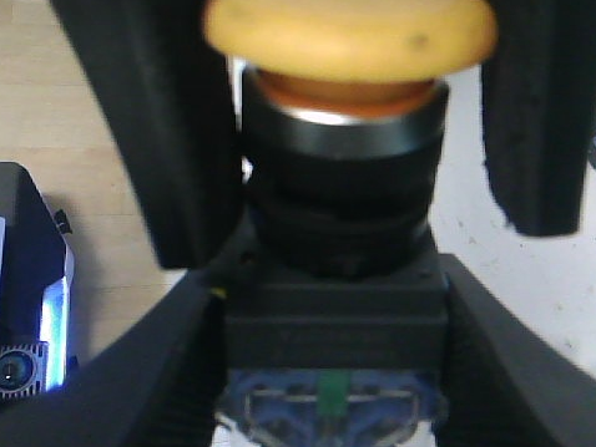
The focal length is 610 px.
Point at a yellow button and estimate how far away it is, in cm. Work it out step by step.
Position in the image: (323, 21)
Endpoints: (203, 23), (495, 23)
Span in pixels = 495 − 203 = 292 px
Actual span ≈ 3.5 cm
Depth = focal length × actual span ÷ span in pixels = 610 × 3.5 ÷ 292 = 7.3 cm
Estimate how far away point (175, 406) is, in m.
0.07
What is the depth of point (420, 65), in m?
0.07
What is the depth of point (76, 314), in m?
0.99
